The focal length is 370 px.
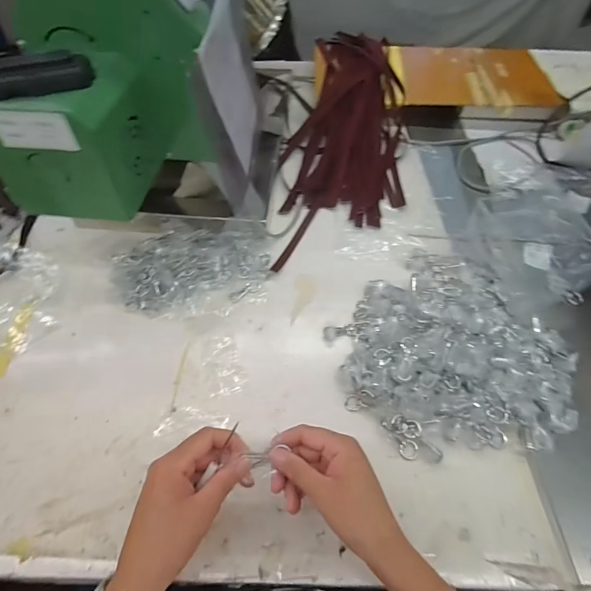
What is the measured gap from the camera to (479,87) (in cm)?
92.5

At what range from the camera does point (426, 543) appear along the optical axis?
1.397ft

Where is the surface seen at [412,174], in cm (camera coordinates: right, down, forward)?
(24.4, -25.6, 79.3)

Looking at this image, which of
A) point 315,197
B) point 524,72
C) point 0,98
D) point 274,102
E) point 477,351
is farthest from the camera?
point 524,72

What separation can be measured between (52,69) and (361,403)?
0.53 metres

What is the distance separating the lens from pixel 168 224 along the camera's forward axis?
2.248 feet

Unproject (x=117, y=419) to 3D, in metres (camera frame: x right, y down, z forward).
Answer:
(-0.236, 0.162, 0.485)

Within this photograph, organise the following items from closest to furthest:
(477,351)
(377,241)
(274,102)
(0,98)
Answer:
(0,98), (477,351), (377,241), (274,102)

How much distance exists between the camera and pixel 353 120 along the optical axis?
0.85m

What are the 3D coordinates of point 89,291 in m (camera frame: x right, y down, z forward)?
(-0.342, -0.008, 0.602)

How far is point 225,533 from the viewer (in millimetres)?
419

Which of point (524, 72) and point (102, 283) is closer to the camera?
point (102, 283)

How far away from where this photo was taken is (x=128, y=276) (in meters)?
0.61

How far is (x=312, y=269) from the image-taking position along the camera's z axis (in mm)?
647

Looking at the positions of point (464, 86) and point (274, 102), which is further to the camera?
point (464, 86)

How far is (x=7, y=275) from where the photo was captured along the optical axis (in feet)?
2.01

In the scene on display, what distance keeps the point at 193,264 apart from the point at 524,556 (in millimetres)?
571

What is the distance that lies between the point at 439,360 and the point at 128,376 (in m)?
0.42

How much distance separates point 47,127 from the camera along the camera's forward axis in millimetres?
377

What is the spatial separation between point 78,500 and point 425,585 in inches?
14.92

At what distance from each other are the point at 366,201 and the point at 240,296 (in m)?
0.32

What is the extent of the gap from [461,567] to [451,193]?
61.1 cm
